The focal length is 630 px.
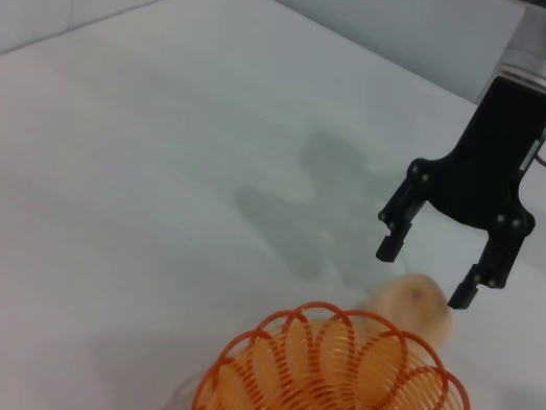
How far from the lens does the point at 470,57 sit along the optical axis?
2.991 ft

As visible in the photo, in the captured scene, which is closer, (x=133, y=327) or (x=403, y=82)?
(x=133, y=327)

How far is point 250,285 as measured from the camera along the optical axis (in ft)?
1.50

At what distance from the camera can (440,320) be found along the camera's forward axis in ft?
1.61

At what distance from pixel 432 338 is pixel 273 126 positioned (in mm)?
279

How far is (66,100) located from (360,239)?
0.926 feet

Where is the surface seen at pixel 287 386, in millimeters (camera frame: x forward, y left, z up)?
(382, -9, -110)

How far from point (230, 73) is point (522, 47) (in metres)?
0.38

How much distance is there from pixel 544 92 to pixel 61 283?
316 mm

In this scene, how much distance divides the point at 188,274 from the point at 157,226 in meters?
0.05

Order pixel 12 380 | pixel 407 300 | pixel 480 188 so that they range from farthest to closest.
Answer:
pixel 407 300 → pixel 480 188 → pixel 12 380

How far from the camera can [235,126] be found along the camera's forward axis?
0.62 metres

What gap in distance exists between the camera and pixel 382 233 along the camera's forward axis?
1.880 ft

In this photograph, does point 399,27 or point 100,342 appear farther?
point 399,27

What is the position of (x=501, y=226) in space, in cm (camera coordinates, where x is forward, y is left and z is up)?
(39.9, -14.2, -1.4)

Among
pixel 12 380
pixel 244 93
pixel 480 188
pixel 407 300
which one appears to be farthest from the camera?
pixel 244 93

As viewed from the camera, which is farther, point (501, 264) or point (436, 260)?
point (436, 260)

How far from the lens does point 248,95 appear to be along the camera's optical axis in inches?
27.04

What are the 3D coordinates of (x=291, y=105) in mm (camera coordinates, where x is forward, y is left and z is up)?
(705, -21, 110)

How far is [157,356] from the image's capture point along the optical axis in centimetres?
38.1

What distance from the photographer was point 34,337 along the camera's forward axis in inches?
14.22

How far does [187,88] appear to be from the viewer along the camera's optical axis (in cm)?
64.8

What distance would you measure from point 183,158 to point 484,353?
293 millimetres
